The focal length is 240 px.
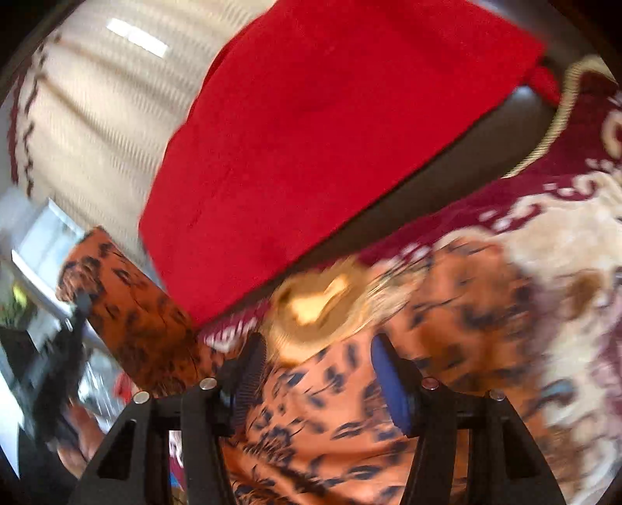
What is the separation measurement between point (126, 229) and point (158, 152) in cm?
53.1

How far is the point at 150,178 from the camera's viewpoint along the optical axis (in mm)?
754

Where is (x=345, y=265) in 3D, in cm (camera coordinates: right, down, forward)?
(4.2, -0.7, 31.3)

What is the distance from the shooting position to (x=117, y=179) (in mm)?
743

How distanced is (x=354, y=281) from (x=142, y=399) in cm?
24.7

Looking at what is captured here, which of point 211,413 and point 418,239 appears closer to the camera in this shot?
point 211,413

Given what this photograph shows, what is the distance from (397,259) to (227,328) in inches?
16.89

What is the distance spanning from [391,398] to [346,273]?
22.4 centimetres

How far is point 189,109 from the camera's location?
55.0 cm

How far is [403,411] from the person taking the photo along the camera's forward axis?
68 millimetres

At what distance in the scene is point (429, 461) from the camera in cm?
4.2

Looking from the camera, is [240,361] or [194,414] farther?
[240,361]

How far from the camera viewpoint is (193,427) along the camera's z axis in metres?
0.054

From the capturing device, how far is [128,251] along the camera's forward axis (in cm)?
106.8

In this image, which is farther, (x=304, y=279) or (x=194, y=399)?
(x=304, y=279)

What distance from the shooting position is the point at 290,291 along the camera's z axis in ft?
1.149

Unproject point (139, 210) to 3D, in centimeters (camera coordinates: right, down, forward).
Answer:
(-79.9, -27.4, 86.8)
